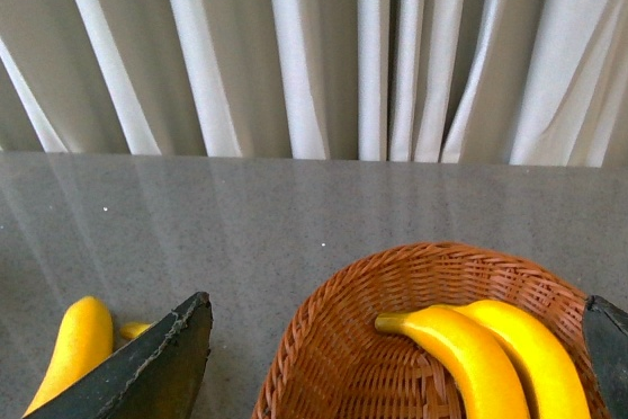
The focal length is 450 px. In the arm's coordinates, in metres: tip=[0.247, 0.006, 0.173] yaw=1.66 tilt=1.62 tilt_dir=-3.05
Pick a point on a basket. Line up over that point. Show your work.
Basket: pixel (353, 398)
Going straight down, the gripper lands: below the image
Error right in the image ≈ -0.019 m
Error up in the image ≈ 0.147 m
Image right, in the arm's axes = (cos(yaw), sin(yaw)) = (cos(1.66), sin(1.66)) = (-0.089, 0.996)
Image up, in the arm's axes = (-sin(yaw), cos(yaw)) = (-0.996, -0.089)
Move = error right × image right + error up × image up = -0.019 × (-0.089, 0.996) + 0.147 × (-0.996, -0.089) = (-0.145, -0.032) m
Goal = tip + move = (0.247, 0.006) + (-0.145, -0.032) = (0.102, -0.026) m
Length of the move = √((-0.145)² + (-0.032)²) = 0.148 m
Lined up to begin with (within 0.02 m)? 0.148 ≥ 0.02, so no
